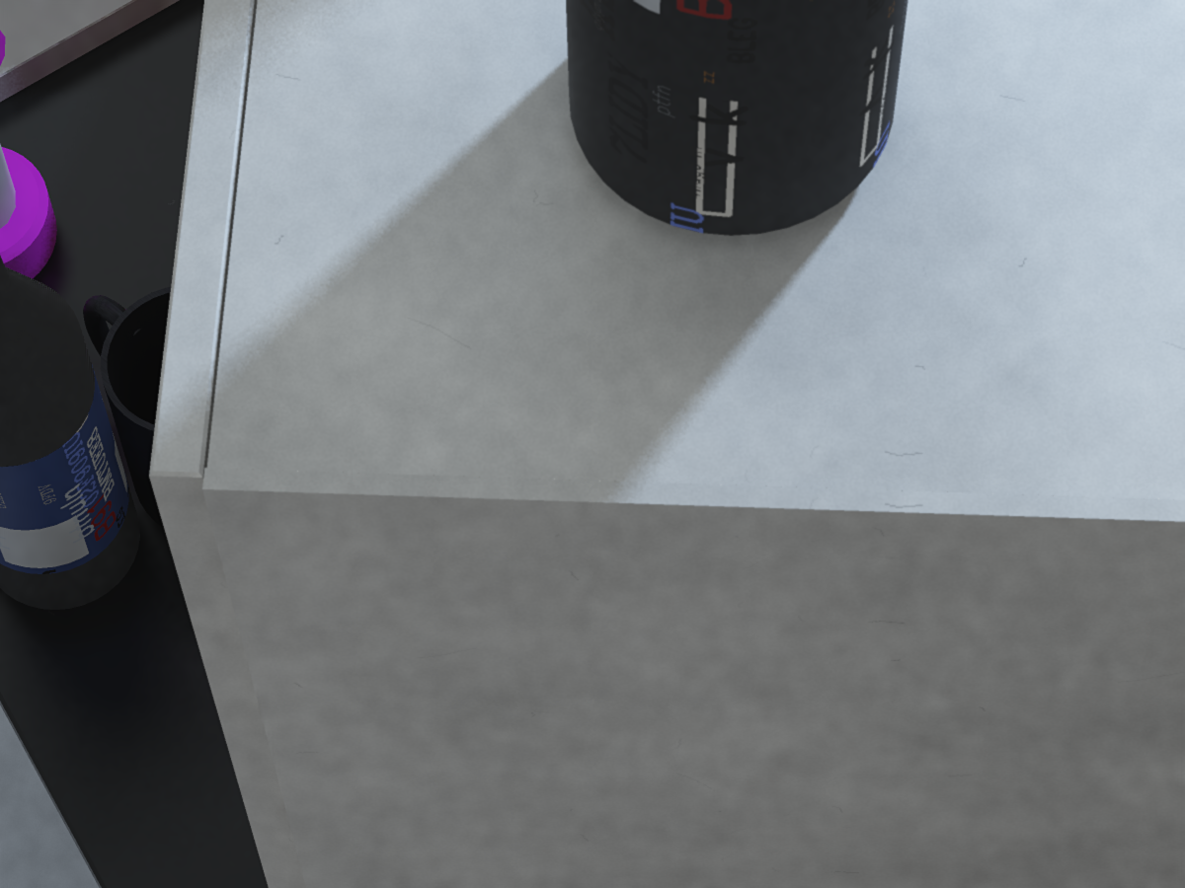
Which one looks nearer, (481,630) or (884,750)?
(481,630)

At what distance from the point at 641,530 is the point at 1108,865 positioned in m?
0.282

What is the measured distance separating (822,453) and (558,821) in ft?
0.794

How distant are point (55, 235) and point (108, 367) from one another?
17.3 centimetres

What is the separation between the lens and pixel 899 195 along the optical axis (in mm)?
900

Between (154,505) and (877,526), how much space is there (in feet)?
2.533

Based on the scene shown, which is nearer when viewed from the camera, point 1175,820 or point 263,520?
point 263,520

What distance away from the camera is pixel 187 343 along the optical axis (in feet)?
2.892

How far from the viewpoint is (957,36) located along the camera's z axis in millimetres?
924

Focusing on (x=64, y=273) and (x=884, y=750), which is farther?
(x=64, y=273)

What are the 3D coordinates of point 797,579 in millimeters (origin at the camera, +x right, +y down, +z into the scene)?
(55, 36, 894)

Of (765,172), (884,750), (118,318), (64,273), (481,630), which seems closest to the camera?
(765,172)

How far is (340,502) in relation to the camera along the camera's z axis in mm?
865

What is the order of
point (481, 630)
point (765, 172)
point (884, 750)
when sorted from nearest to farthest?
1. point (765, 172)
2. point (481, 630)
3. point (884, 750)

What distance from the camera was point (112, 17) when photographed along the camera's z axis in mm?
1717

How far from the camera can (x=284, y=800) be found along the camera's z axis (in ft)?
3.469

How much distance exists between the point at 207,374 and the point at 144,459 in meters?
0.667

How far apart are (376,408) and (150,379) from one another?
732 mm

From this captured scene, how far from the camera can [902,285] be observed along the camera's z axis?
2.910 ft

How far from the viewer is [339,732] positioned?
3.296ft

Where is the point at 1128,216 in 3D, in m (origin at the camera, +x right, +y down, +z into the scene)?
(0.144, -0.061, 0.896)

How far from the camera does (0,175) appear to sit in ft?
5.286

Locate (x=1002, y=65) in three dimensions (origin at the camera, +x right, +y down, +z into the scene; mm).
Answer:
(113, -105, 919)
